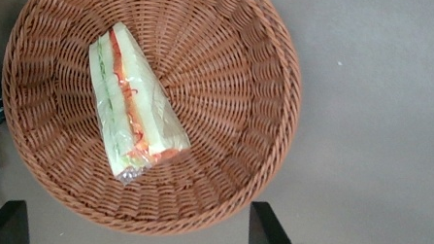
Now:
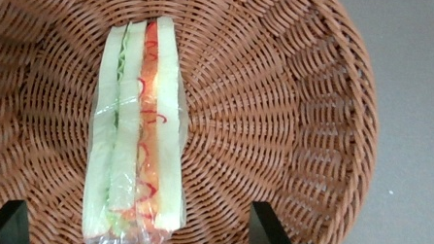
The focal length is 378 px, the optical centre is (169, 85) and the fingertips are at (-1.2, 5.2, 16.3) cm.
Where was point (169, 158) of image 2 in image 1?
[145, 113]
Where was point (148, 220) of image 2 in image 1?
[144, 152]
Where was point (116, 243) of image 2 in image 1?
[132, 172]
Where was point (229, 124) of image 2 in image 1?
[202, 85]
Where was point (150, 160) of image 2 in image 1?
[134, 119]
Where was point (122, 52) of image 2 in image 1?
[100, 60]
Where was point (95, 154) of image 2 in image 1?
[104, 128]
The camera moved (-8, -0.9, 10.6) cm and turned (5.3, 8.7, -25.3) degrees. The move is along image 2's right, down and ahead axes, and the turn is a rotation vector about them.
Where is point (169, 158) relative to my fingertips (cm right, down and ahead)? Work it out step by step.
Match in image 1: (145, 113)
Lens distortion: small
With the camera's turn undone = (145, 113) rotated by (-5.3, -8.7, 25.3) degrees = (70, 122)
Parallax in x = 70 - 169 = -99 px
Pixels from centre = 70 - 169 = -99 px
Depth = (focal length * move right - pixels from centre * move ahead) / parallax = (378 * (-8) - (-99) * 10.6) / (-99) = (-3024 - (-1049.4)) / (-99) = -1974.6 / (-99) = 19.9 cm
Right of the camera = (x - centre x) * depth / focal length = (169 - 169) * 19.9 / 378 = 0.0 cm
Down from the camera = (y - centre y) * depth / focal length = (158 - 85) * 19.9 / 378 = 3.8 cm
Offset = (right, down, depth) - fingertips = (0.0, 3.8, 19.9) - (-1.2, 5.2, 16.3) = (1.2, -1.4, 3.6) cm
Would the fingertips close on that exact spot? no
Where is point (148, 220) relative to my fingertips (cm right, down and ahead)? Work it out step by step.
Match in image 1: (144, 152)
Lens distortion: small
With the camera's turn undone = (144, 152) rotated by (-5.3, -8.7, 25.3) degrees = (50, 159)
Parallax in x = 50 - 148 = -98 px
Pixels from centre = 50 - 169 = -119 px
Depth = (focal length * move right - pixels from centre * move ahead) / parallax = (378 * (-8) - (-119) * 10.6) / (-98) = (-3024 - (-1261.4)) / (-98) = -1762.6 / (-98) = 18.0 cm
Right of the camera = (x - centre x) * depth / focal length = (148 - 169) * 18.0 / 378 = -1.0 cm
Down from the camera = (y - centre y) * depth / focal length = (220 - 85) * 18.0 / 378 = 6.4 cm
Offset = (right, down, depth) - fingertips = (-1.0, 6.4, 18.0) - (-1.2, 5.2, 16.3) = (0.2, 1.2, 1.7) cm
Would the fingertips close on that exact spot? maybe
